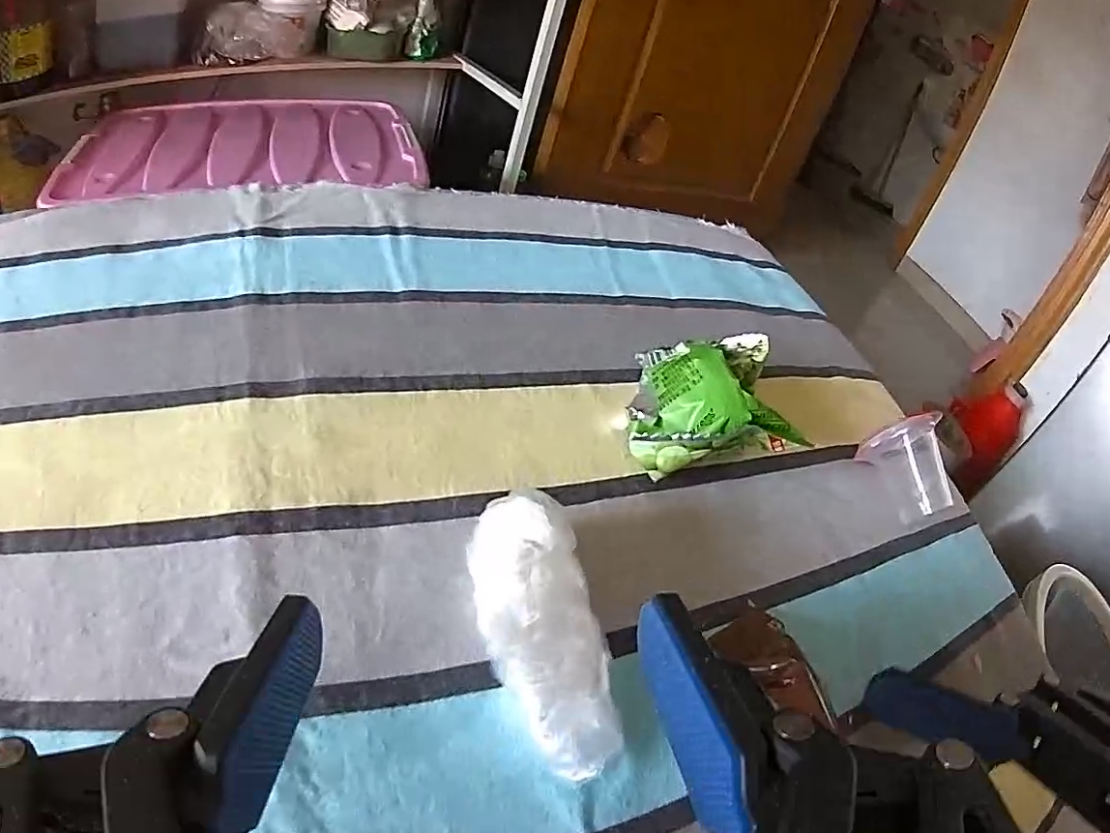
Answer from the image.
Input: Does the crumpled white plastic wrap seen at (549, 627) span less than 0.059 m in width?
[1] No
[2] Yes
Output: 2
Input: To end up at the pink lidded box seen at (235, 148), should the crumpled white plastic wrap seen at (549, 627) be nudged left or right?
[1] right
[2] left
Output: 2
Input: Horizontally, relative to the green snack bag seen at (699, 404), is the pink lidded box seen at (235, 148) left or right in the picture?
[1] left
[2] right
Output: 1
